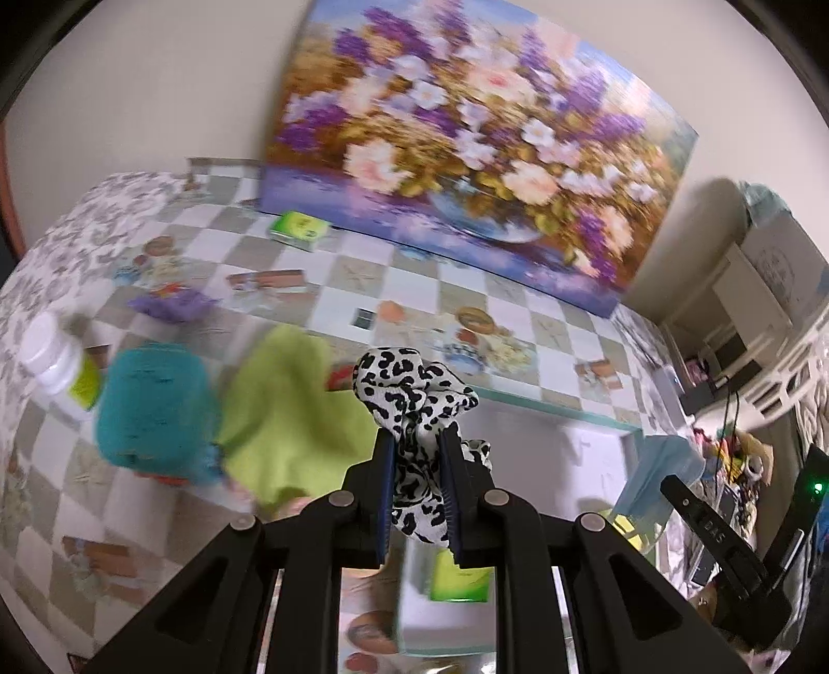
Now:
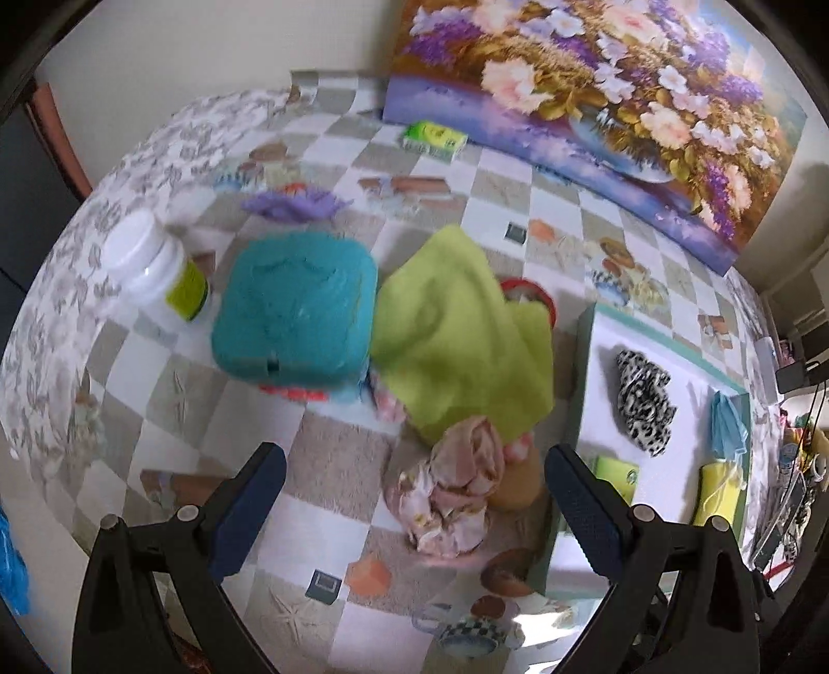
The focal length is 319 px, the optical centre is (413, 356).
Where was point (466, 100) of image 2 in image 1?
[331, 186]
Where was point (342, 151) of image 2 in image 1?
[219, 246]
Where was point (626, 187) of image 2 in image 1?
[490, 252]
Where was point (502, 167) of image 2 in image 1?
[362, 251]
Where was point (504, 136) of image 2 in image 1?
[366, 219]
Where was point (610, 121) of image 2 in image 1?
[470, 188]
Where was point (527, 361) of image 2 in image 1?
[347, 445]
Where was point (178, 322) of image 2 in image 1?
[80, 411]
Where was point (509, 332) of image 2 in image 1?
[328, 420]
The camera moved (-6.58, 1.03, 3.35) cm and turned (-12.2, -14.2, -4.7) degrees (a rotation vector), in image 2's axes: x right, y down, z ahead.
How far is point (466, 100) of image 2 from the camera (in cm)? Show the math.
Same point in image 1: (331, 186)
Lens distortion: too large to triangulate
Depth by eye ≈ 29.7 cm
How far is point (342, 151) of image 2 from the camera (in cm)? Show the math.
Same point in image 1: (219, 246)
Lens distortion: too large to triangulate
Depth by eye ≈ 31.3 cm
